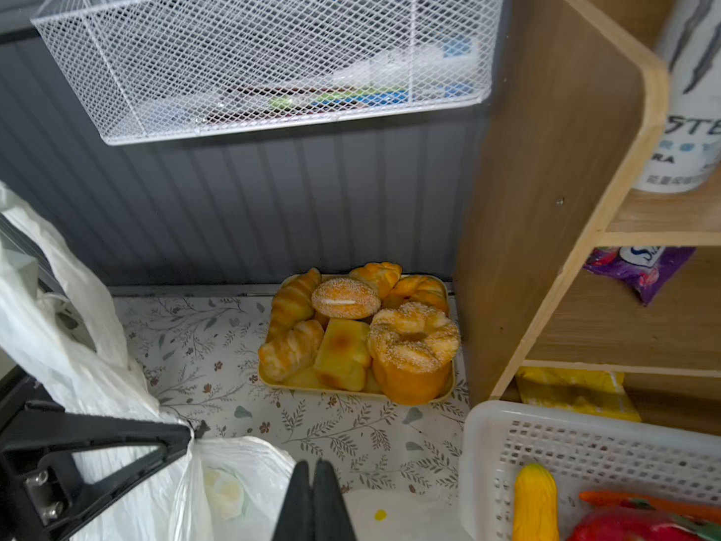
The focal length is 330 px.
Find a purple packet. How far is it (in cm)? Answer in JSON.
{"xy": [642, 266], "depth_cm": 32.9}
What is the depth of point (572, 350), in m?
0.316
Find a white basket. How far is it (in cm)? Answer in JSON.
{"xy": [175, 69], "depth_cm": 30.2}
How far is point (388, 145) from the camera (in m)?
0.455
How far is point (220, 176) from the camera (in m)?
0.530
